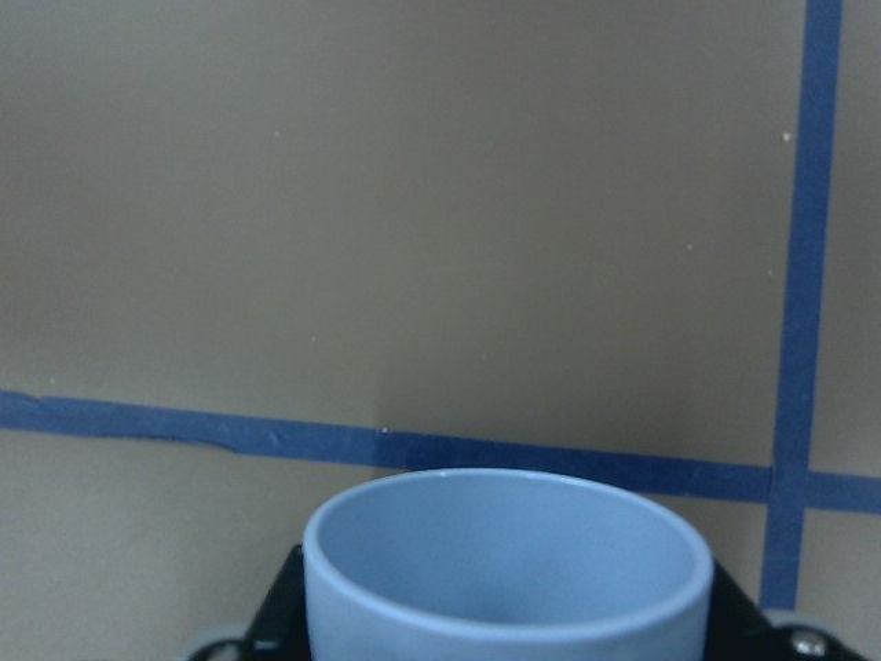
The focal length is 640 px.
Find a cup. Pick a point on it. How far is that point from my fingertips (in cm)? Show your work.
Where the fingertips would meet: at (491, 562), depth ≈ 16.0 cm
Cup: at (457, 563), depth ≈ 14.3 cm
Forward = object depth - fingertip depth = 14.3 - 16.0 = -1.7 cm
Right of the fingertips ≈ -0.9 cm
Down from the fingertips ≈ -0.6 cm
Total distance = √(forward² + right² + down²) = √((-1.7)² + (-0.9)² + (-0.6)²) = 2.0 cm
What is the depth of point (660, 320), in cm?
16.9
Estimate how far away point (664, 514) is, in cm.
14.6
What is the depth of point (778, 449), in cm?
16.9
